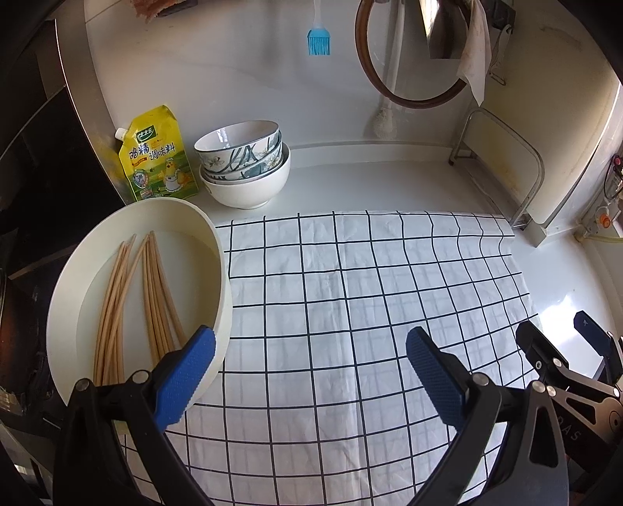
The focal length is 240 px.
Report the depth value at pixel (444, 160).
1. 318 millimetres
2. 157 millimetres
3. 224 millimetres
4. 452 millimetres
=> 4. 452 millimetres
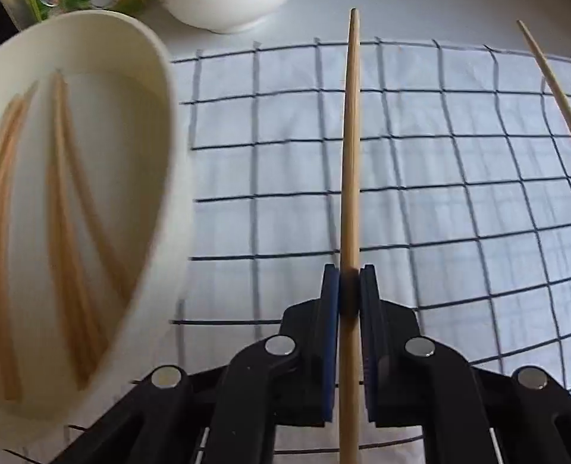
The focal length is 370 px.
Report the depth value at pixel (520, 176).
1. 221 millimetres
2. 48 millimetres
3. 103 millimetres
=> 1. 221 millimetres
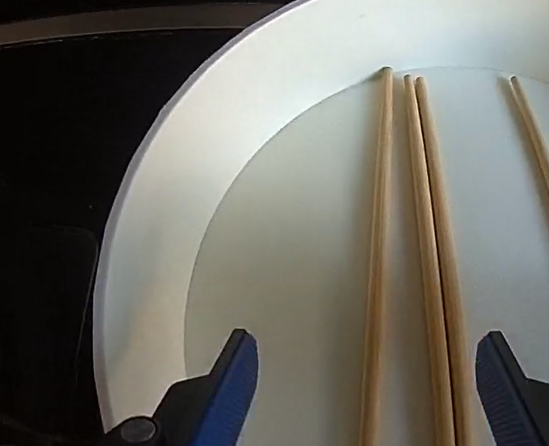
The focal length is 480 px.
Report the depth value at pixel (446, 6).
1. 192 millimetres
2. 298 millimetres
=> 1. 192 millimetres
